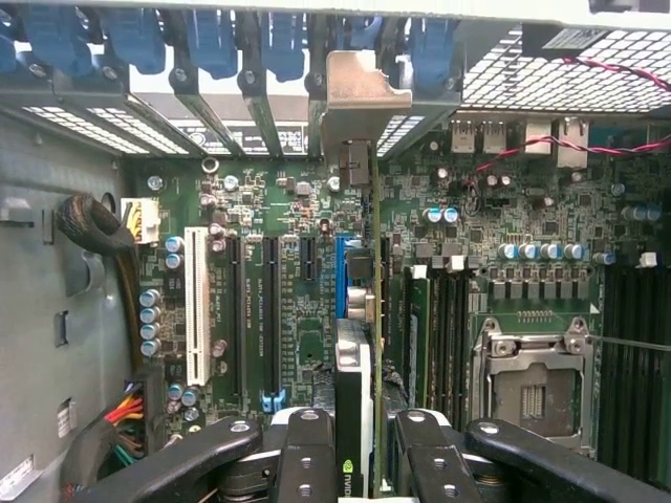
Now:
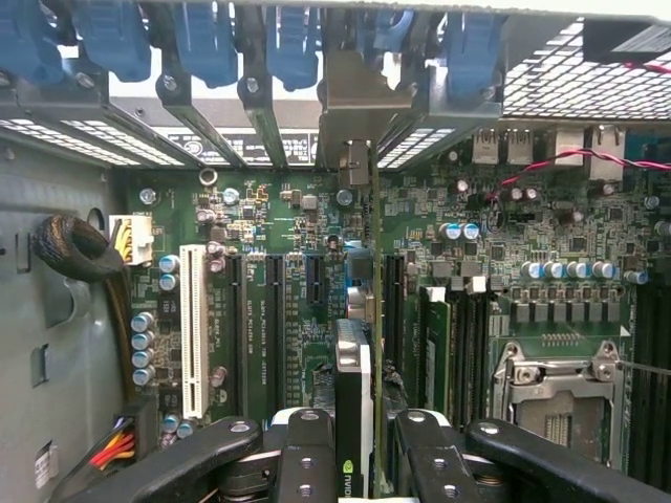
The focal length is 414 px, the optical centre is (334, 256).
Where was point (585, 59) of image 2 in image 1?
[527, 54]
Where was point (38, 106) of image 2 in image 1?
[69, 94]
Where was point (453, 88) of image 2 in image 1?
[418, 79]
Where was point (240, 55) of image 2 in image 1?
[240, 51]
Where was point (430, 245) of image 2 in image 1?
[414, 228]
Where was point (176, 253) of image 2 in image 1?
[181, 234]
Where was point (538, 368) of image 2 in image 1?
[514, 342]
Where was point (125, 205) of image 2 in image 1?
[134, 191]
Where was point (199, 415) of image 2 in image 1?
[202, 383]
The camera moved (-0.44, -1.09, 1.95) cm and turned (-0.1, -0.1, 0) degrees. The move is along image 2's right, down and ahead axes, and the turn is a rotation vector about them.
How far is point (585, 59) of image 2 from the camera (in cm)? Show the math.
Match in image 1: (527, 54)
Lens distortion: small
Without the rotation = (527, 54) rotated by (0.1, 0.1, 0) degrees = (528, 53)
Shift in x = 528 - 585 = -57 px
Pixels from centre = 528 - 334 = 194 px
Depth = (focal length × move right - pixels from centre × move ahead) / shift = (414 × (-0.44) - 194 × 1.95) / (-57) = (-182.16 - 378.3) / (-57) = -560.46 / (-57) = 9.8 cm
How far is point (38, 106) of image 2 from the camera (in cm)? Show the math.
Match in image 1: (69, 94)
Lens distortion: small
Without the rotation = (69, 94) rotated by (0.1, 0.1, 0) degrees = (70, 93)
Shift in x = 70 - 38 = 32 px
Pixels from centre = 70 - 334 = -264 px
Depth = (focal length × move right - pixels from centre × move ahead) / shift = (414 × (-0.44) - (-264) × 1.95) / 32 = (-182.16 - (-514.8)) / 32 = 332.64 / 32 = 10.4 cm
